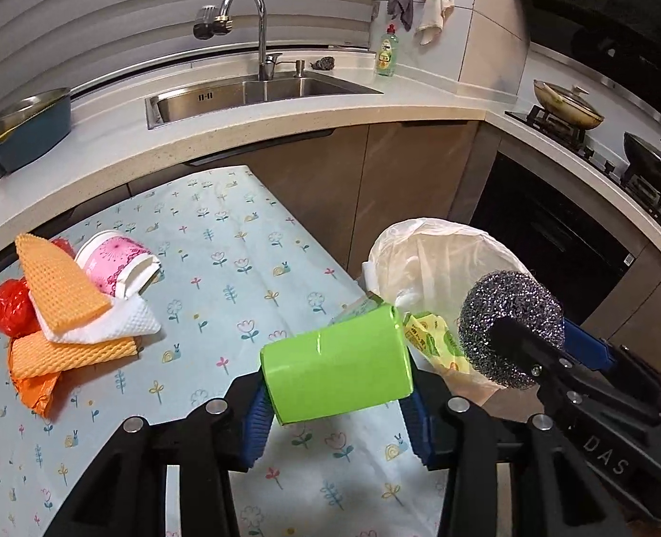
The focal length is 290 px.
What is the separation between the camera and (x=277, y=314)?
0.836 ft

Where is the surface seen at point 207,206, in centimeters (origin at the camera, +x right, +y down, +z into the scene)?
(-16.5, -8.4, 36.5)

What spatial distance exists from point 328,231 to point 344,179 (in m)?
0.15

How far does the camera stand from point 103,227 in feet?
1.09

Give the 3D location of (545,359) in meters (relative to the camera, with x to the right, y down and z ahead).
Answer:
(0.091, 0.038, 0.095)

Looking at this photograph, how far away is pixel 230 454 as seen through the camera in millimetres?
61

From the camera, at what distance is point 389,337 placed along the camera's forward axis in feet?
0.29

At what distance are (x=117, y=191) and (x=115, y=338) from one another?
1.024 feet

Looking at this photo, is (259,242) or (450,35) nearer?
(259,242)

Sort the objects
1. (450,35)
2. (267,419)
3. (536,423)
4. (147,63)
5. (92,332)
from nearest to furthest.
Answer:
1. (536,423)
2. (267,419)
3. (92,332)
4. (147,63)
5. (450,35)

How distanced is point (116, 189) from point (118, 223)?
0.282 feet

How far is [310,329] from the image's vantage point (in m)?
0.25

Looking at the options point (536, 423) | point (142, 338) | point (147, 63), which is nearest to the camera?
point (536, 423)

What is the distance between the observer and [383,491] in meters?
0.16

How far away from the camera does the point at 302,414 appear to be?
8.8 centimetres

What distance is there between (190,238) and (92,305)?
5.98 inches

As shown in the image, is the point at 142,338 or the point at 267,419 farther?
the point at 142,338

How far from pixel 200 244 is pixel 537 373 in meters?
0.33

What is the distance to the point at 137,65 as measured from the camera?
0.62 meters

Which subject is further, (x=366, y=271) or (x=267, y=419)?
(x=366, y=271)

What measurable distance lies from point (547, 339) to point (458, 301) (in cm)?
35.1

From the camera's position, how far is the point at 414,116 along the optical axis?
24.83 inches

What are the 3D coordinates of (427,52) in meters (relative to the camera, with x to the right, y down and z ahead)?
(0.358, -0.816, 0.840)
